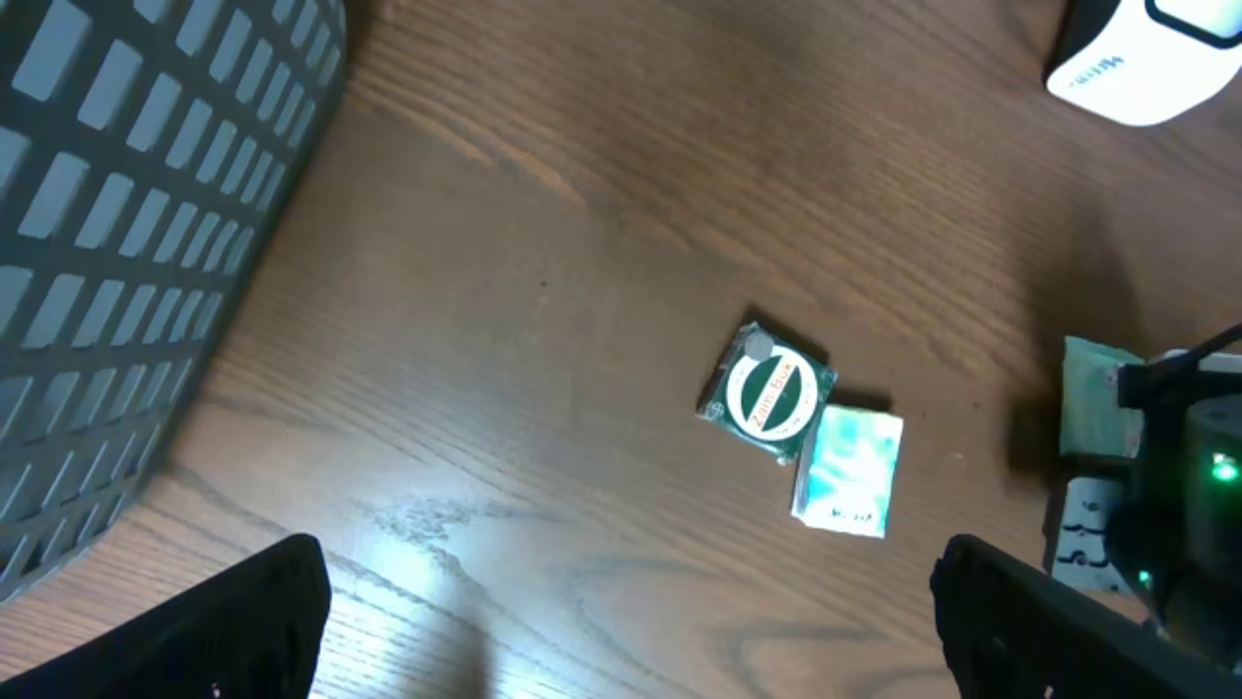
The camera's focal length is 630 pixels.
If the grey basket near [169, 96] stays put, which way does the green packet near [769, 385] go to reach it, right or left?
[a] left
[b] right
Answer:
[a] left
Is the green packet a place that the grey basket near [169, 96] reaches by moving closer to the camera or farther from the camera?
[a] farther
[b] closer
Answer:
[a] farther
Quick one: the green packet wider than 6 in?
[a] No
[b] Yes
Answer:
[a] No
